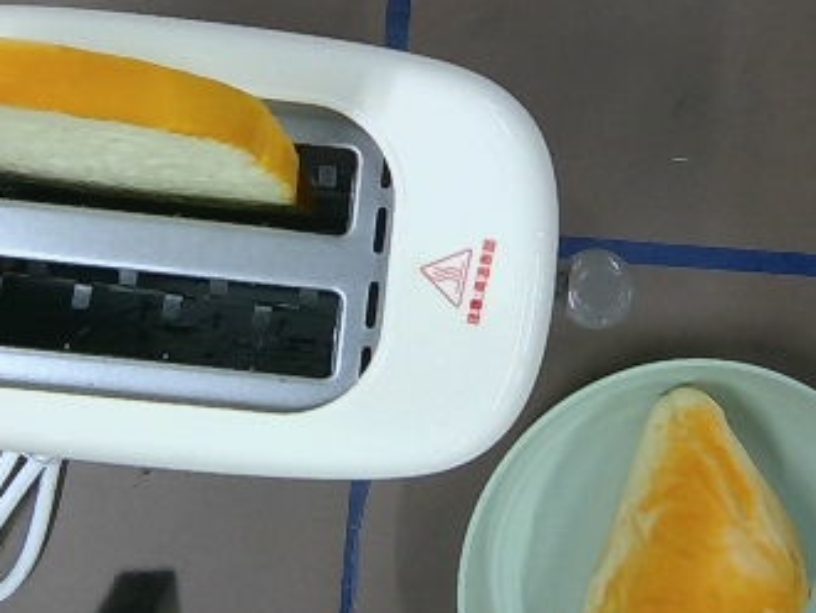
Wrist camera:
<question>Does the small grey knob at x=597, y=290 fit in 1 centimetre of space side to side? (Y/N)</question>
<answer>N</answer>
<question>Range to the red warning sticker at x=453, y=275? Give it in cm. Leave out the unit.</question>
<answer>33.3</answer>
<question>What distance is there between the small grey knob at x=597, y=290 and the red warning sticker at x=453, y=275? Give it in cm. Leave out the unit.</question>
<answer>5.0</answer>
